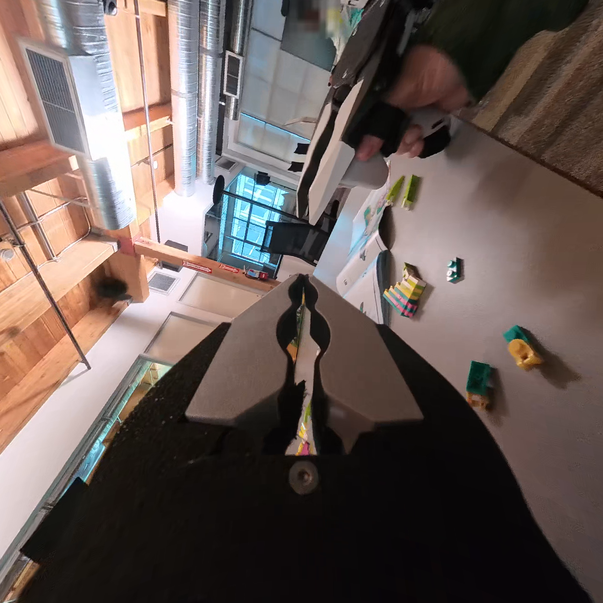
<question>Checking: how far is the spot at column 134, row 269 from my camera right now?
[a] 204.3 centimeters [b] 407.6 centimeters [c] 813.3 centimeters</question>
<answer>[b]</answer>
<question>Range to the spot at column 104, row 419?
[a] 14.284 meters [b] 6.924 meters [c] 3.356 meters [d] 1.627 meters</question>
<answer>[c]</answer>
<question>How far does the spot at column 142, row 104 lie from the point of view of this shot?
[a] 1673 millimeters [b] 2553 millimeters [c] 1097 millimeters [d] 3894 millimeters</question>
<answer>[d]</answer>
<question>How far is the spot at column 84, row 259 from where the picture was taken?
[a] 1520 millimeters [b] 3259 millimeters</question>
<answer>[b]</answer>
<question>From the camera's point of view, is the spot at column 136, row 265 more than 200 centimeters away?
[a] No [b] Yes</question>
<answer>[b]</answer>
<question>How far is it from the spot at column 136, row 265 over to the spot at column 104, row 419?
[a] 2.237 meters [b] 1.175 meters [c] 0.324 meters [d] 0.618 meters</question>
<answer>[a]</answer>
